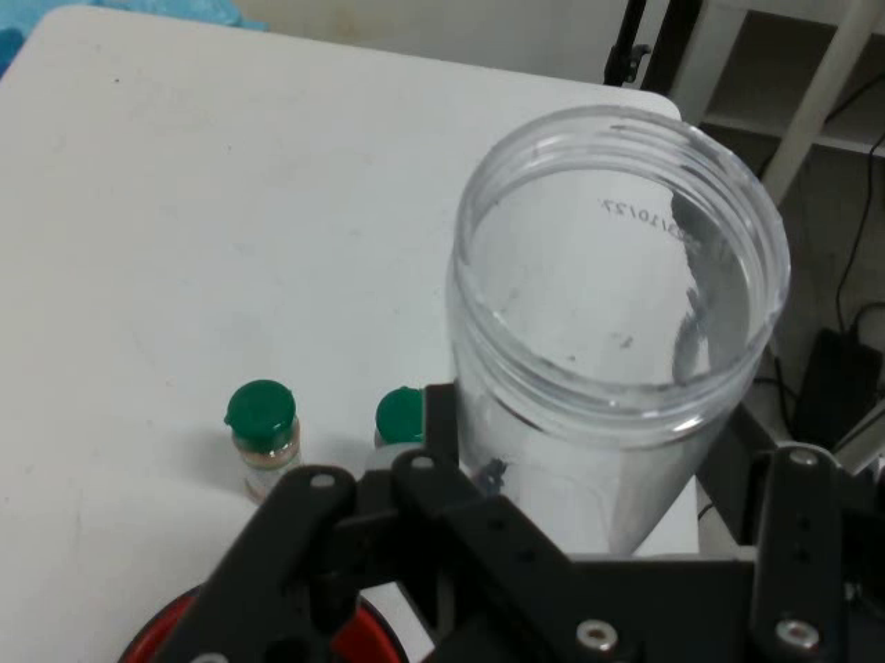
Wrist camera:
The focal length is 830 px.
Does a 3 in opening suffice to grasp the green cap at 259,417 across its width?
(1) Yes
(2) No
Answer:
1
